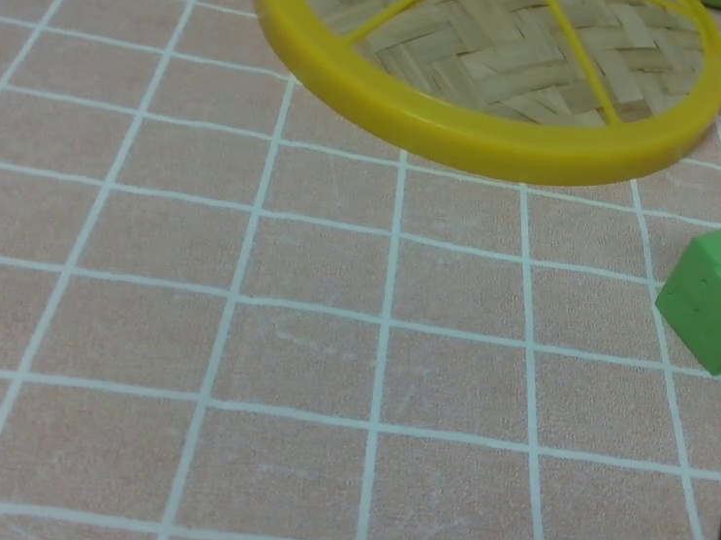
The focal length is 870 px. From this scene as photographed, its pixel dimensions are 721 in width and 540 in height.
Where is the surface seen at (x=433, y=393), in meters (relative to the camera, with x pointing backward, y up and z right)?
(-0.256, -0.036, 0.021)

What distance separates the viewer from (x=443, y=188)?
0.32 m

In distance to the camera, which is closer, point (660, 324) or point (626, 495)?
point (626, 495)

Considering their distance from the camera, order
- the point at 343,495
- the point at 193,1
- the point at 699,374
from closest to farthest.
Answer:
the point at 343,495, the point at 699,374, the point at 193,1

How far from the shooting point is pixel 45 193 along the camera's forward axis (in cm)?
28.7

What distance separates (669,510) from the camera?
0.789 ft

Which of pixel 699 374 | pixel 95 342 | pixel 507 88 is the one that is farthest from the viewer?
pixel 507 88

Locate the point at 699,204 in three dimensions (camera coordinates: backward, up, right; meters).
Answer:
(-0.344, 0.027, 0.137)

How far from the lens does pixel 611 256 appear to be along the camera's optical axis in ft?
1.02

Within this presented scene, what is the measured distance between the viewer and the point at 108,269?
26.9 centimetres

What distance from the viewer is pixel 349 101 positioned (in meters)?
0.33

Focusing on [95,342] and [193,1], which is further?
[193,1]

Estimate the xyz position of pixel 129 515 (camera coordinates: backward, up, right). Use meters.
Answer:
(-0.217, -0.059, -0.055)

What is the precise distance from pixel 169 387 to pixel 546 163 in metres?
0.17

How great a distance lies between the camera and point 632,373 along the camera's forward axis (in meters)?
0.28

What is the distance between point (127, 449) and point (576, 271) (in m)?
0.16

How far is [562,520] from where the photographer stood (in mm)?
233

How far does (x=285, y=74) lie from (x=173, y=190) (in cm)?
8.3

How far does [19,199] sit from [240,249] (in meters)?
0.07

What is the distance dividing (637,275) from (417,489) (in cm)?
12.6

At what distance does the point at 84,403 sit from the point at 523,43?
221mm

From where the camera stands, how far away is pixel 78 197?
0.29m
